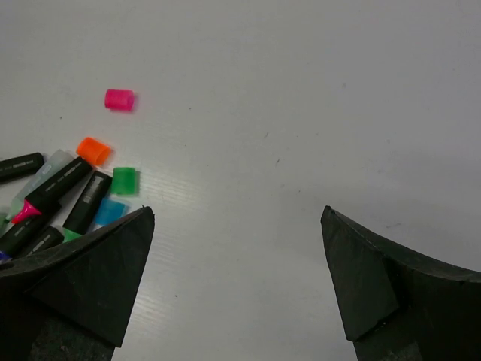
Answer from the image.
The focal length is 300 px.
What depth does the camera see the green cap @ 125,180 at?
13.7 inches
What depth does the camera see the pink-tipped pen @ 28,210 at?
12.7 inches
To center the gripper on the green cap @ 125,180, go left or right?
left
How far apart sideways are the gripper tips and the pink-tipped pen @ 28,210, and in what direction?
left by 9.3 inches
